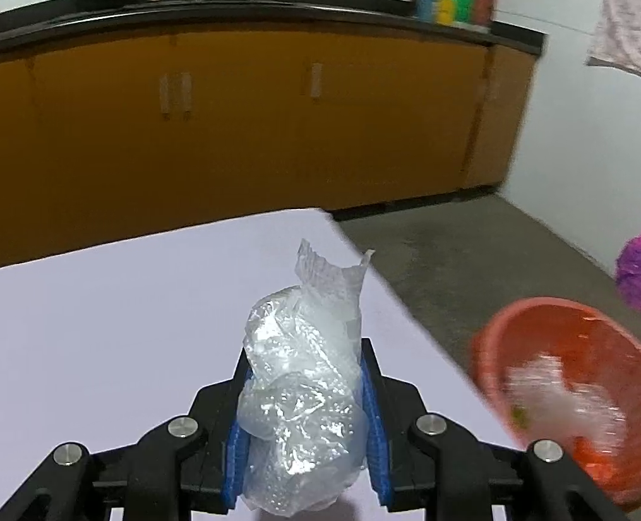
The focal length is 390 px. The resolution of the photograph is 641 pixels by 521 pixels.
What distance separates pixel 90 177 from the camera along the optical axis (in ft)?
3.017

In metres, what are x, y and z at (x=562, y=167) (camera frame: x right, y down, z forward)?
(1.099, -0.414, 1.482)

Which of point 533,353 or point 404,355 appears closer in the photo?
point 404,355

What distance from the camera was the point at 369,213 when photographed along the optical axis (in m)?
1.563

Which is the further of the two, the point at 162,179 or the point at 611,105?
the point at 611,105

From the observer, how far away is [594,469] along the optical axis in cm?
30.6

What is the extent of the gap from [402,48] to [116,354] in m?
1.223

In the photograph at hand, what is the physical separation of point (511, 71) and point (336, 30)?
34.39 inches

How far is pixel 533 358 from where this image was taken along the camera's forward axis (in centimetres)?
44.8

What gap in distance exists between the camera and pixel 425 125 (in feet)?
4.462

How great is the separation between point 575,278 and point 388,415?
159.9cm

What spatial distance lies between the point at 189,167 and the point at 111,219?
280 mm

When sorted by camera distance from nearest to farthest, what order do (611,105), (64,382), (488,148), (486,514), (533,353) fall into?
1. (486,514)
2. (64,382)
3. (533,353)
4. (611,105)
5. (488,148)

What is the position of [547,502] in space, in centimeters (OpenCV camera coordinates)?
(4.1, 4.3, 5.1)

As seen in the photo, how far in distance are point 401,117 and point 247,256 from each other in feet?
3.509

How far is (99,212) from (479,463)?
3.794ft

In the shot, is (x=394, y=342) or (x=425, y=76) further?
(x=425, y=76)

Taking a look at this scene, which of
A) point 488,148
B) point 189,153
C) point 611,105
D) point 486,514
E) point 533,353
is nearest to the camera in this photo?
point 486,514

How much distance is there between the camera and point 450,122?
1404 mm

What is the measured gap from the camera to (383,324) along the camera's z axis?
1.145 feet

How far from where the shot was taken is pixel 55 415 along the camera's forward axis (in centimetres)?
23.6

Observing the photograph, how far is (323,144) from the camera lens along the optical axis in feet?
3.991

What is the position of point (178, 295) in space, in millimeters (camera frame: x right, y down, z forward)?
(-140, 34, 364)
